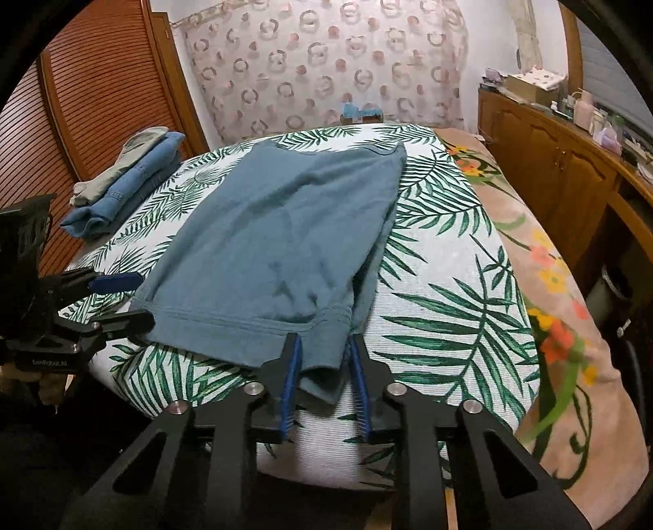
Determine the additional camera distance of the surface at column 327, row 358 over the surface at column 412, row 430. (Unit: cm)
5 cm
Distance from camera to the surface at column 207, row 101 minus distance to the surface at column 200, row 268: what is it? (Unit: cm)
146 cm
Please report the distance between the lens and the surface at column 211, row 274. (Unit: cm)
18 cm
